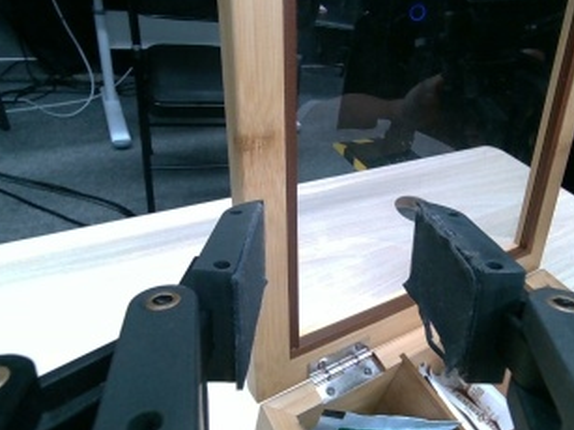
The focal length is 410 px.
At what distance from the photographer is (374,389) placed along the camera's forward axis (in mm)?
214

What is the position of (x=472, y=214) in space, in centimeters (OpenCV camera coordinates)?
(11.2, -0.1, 23.9)

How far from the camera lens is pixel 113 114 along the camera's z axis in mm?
1656

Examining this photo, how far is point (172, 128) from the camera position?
5.799 ft

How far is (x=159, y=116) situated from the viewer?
1092mm

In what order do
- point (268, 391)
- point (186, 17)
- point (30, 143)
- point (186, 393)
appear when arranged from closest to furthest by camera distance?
1. point (186, 393)
2. point (268, 391)
3. point (186, 17)
4. point (30, 143)

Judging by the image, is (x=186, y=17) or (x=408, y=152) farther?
(x=186, y=17)

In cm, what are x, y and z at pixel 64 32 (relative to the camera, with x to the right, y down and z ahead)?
(-96.2, -78.9, 179.3)

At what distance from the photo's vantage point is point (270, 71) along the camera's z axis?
0.443ft

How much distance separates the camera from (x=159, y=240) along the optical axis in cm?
36.2

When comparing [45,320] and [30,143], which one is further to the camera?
[30,143]

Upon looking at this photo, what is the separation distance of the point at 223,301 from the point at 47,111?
1.960m

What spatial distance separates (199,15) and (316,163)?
0.987 meters

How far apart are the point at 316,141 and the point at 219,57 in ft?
4.103

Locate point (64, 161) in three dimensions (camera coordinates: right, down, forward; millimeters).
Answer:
(-786, -189, 1470)

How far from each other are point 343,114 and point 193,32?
55.31 inches

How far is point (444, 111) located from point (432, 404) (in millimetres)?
146

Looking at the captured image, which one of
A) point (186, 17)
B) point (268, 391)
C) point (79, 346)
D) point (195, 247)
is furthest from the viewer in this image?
point (186, 17)

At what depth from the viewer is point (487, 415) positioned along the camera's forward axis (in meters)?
0.230

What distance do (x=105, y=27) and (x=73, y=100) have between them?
15.33 inches

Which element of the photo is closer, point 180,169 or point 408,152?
point 408,152

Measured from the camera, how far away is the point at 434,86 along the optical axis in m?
0.187

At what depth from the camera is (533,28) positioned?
0.208m
